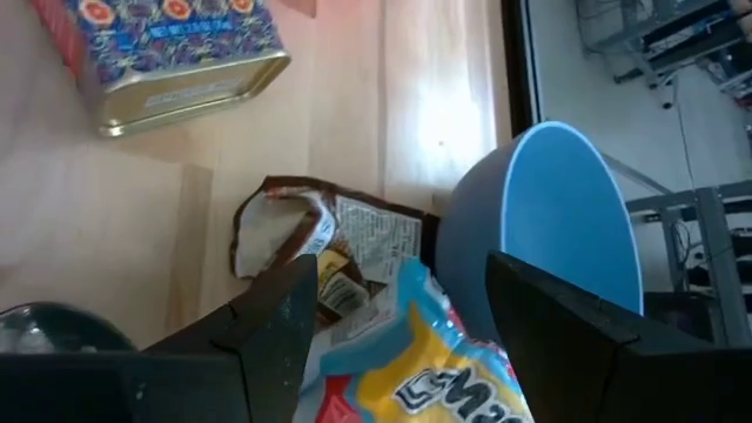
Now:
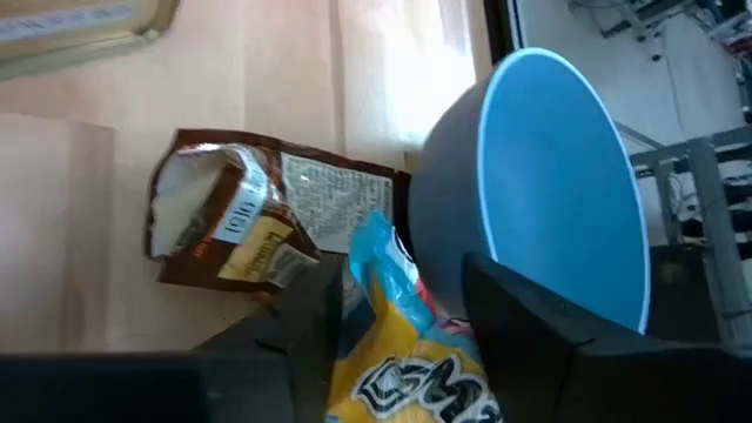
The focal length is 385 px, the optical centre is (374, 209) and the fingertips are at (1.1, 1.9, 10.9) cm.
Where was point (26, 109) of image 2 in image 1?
[154, 154]
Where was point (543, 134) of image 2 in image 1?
[556, 196]
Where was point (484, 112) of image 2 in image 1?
[508, 177]
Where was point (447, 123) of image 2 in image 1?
[474, 180]
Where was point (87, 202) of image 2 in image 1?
[189, 227]
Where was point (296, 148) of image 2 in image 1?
[347, 191]
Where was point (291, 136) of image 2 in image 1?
[343, 180]
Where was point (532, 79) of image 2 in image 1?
[549, 148]
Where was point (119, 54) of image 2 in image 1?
[220, 110]
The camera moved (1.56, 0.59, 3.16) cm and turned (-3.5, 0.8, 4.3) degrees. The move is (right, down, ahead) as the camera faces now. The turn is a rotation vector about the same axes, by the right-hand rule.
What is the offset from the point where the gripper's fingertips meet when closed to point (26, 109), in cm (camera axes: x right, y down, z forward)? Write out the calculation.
In image 1: (154, 154)
Lens distortion: small
With the camera's turn undone = (154, 154) rotated by (3.5, -0.8, -4.3) degrees = (140, 146)
Disparity in x = 140 - 26 = 114 px
Pixels from centre = 140 - 374 = -234 px
Depth = (focal length * move right - pixels from centre * move ahead) / disparity = (385 * 1.56 - (-234) * 3.16) / 114 = (600.6 - (-739.44)) / 114 = 1340.04 / 114 = 11.8 cm
Right of the camera = (x - centre x) * depth / focal length = (26 - 374) * 11.8 / 385 = -10.7 cm
Down from the camera = (y - centre y) * depth / focal length = (109 - 209) * 11.8 / 385 = -3.1 cm
Offset = (right, down, depth) - fingertips = (-10.7, -3.1, 11.8) - (1.1, 1.9, 10.9) = (-11.8, -5.0, 0.9) cm
Would closing now pinch that exact spot? no
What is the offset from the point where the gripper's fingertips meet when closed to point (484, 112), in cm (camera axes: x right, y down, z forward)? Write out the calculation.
In image 1: (508, 177)
Lens distortion: small
With the camera's turn undone = (508, 177) rotated by (3.5, -0.8, -4.3) degrees = (499, 144)
Disparity in y = 144 - 112 = 32 px
Pixels from centre = 144 - 209 = -65 px
Depth = (focal length * move down - pixels from centre * move ahead) / disparity = (385 * 0.59 - (-65) * 3.16) / 32 = (227.15 - (-205.4)) / 32 = 432.55 / 32 = 13.5 cm
Right of the camera = (x - centre x) * depth / focal length = (484 - 374) * 13.5 / 385 = 3.9 cm
Down from the camera = (y - centre y) * depth / focal length = (112 - 209) * 13.5 / 385 = -3.4 cm
Offset = (right, down, depth) - fingertips = (3.9, -3.4, 13.5) - (1.1, 1.9, 10.9) = (2.8, -5.3, 2.6) cm
Would closing now pinch that exact spot? no
